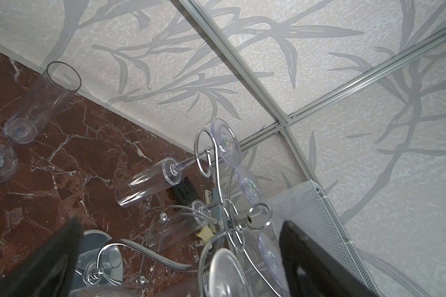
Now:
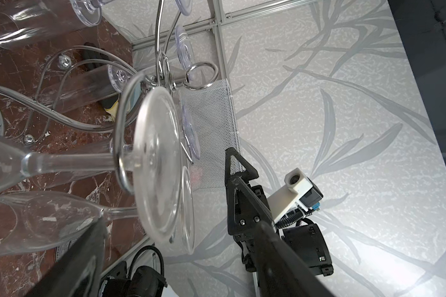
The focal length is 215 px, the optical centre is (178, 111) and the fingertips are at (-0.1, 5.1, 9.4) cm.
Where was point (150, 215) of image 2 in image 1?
out of view
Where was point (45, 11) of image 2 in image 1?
[149, 177]
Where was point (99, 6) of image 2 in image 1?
[180, 171]
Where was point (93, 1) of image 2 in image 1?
[176, 168]
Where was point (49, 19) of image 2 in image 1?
[151, 182]
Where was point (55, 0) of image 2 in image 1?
[155, 171]
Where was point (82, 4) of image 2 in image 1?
[169, 172]
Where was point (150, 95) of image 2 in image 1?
[216, 255]
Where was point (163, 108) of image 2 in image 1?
[227, 262]
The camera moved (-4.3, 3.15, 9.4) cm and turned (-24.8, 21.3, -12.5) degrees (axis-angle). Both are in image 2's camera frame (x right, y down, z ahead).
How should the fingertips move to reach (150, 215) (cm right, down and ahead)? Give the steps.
Match in image 1: out of view, so can't triangulate
Depth by eye ≈ 9.3 cm
Right of the camera ≈ -1.2 cm
Down from the camera ≈ 4.2 cm
Offset = (right, down, depth) − fingertips = (-1.2, 4.2, 9.3) − (-0.1, 5.1, 9.4) = (-1.1, -0.9, -0.1) cm
Between the fingers? yes
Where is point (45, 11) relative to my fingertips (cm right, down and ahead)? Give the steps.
Match in image 1: (149, 177)
Lens distortion: small, but non-square pixels can throw off triangulation
Depth by eye ≈ 22.9 cm
Right of the camera ≈ -14.3 cm
Down from the camera ≈ -10.0 cm
Offset = (right, down, depth) − fingertips = (-14.3, -10.0, 22.9) − (-0.1, 5.1, 9.4) = (-14.2, -15.1, 13.5) cm
Between the fingers? no
